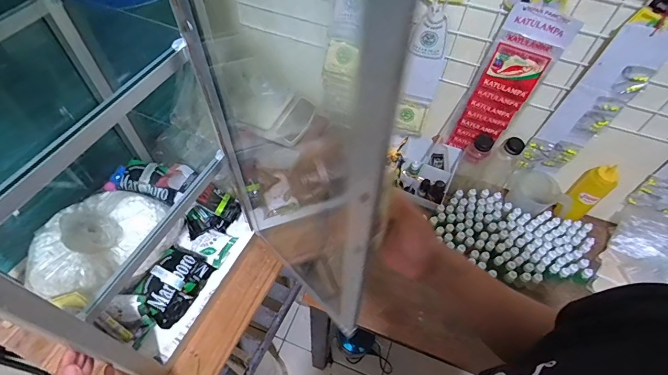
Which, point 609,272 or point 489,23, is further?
point 609,272

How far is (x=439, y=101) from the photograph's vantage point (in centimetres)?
86.5

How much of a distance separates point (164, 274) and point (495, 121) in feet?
2.42

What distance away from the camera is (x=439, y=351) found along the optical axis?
80.1 cm

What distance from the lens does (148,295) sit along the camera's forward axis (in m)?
0.64

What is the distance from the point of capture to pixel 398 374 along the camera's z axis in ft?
4.58

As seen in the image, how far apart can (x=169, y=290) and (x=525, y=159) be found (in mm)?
819

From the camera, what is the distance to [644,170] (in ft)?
2.67

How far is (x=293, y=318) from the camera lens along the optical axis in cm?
145.7

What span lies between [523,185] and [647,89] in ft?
1.15

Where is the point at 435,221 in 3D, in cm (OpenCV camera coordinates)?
(23.8, 8.0, 88.4)

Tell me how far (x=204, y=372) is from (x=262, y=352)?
1.470ft

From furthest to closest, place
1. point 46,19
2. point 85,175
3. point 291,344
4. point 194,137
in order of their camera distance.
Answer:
point 291,344 → point 85,175 → point 194,137 → point 46,19

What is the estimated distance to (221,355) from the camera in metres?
0.69

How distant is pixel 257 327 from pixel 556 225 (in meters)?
0.86

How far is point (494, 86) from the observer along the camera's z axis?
764 millimetres

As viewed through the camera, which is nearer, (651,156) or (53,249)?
(53,249)

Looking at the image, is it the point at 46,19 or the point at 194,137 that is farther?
the point at 194,137

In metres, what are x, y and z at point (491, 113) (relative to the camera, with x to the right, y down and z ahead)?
(0.340, -0.161, 0.821)

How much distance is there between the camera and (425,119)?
91.4cm

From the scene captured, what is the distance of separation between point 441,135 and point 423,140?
0.05m

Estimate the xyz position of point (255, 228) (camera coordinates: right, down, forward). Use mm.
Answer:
(-160, 83, 771)

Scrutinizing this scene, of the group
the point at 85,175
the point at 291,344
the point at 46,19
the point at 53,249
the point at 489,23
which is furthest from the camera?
the point at 291,344
